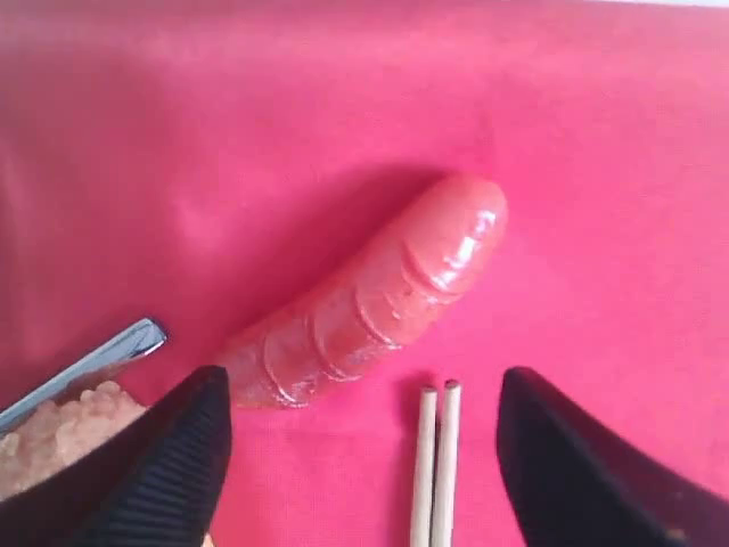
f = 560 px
Input: What's the depth to the surface at (255,437)?
Output: That's 17.9 centimeters.
Input: Estimate the camera's range to the surface at (90,316).
Output: Around 16.9 centimeters.
Input: For this image, determine the depth of the surface at (719,276).
Output: 15.9 centimeters.
